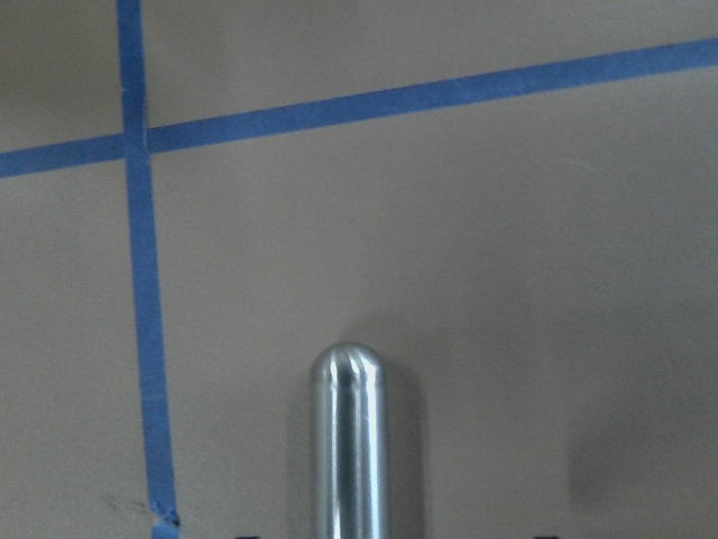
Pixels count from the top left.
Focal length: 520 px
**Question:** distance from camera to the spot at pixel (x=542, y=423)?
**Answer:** around 17 centimetres

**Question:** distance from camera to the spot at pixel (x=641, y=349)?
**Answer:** around 17 centimetres

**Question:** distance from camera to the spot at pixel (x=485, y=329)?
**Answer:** around 18 centimetres

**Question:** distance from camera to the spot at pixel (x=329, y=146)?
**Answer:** around 19 centimetres

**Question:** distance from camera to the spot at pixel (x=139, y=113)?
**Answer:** around 20 centimetres

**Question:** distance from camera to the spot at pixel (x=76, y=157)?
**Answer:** around 20 centimetres

